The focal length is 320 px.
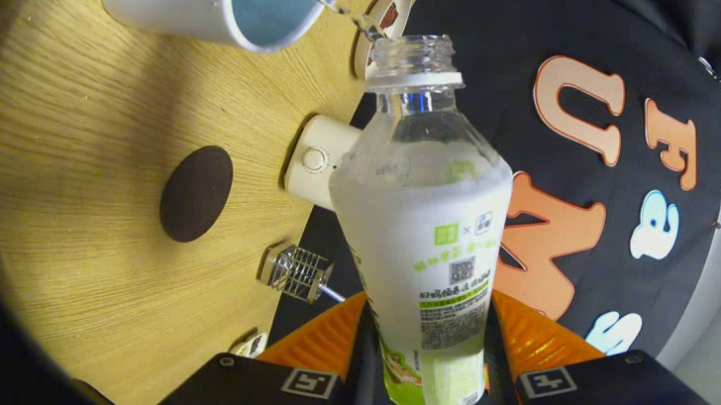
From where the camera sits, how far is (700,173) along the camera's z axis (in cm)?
66.8

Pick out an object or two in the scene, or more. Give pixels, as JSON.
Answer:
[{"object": "clear plastic bottle", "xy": [425, 223]}, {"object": "light wood-grain table", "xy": [67, 115]}]

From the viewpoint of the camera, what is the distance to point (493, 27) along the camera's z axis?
2.308 ft

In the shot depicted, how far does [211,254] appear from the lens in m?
0.35

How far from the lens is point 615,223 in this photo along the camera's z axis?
0.67m

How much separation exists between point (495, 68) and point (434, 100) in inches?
30.48

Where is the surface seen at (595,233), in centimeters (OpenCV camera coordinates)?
(57.7, 11.3, 66.1)

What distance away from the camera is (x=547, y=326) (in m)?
0.10

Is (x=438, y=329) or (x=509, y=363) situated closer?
(x=509, y=363)

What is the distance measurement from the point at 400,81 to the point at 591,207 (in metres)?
0.81

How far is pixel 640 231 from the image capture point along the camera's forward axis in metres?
0.67

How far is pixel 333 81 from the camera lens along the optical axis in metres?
0.48

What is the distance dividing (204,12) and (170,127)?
15.3 centimetres

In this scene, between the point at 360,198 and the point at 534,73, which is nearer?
the point at 360,198

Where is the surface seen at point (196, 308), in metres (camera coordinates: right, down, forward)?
(-0.208, 0.154, 0.345)

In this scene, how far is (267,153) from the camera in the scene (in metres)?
0.39

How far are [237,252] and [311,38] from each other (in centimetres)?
32.3
